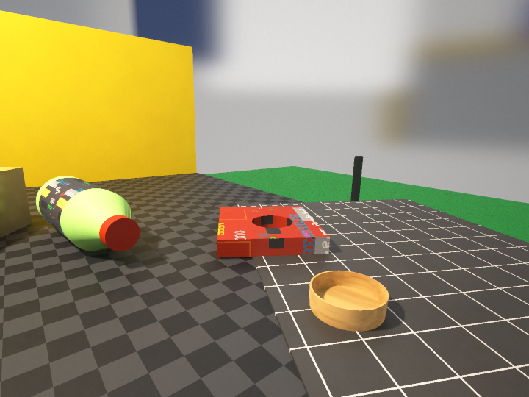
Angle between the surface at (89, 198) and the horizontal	34°
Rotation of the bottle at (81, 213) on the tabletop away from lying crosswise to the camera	43°
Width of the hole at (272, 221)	0.046m
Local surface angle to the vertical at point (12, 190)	0°
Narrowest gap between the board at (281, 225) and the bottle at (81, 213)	0.070m
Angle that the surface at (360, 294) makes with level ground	1°
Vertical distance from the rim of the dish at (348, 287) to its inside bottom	0.012m
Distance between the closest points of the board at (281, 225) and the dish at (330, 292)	0.064m
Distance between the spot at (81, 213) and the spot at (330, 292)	0.226m
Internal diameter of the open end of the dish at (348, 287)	0.050m
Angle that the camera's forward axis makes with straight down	77°
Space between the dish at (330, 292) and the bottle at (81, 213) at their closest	0.159m
